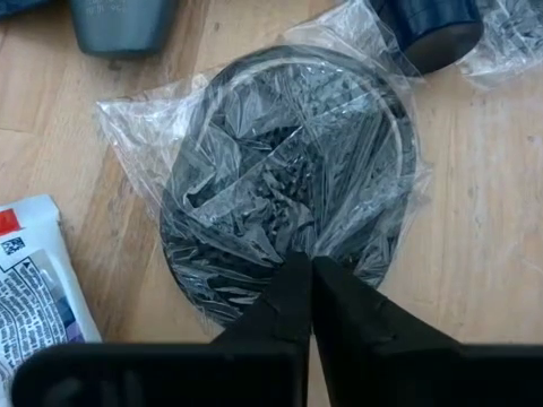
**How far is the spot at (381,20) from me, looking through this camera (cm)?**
Around 11.3 centimetres

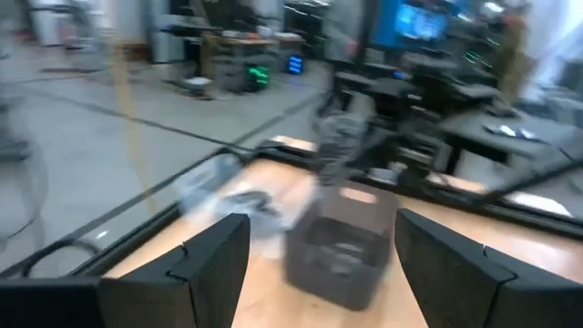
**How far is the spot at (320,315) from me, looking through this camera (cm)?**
Around 36.7 centimetres

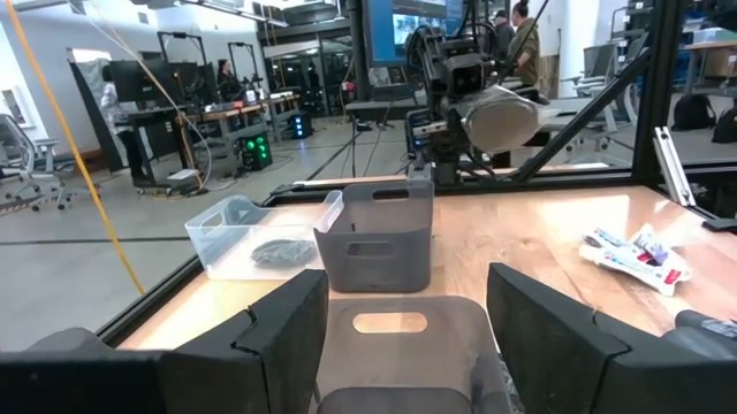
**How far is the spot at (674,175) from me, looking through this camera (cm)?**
Around 61.1 centimetres

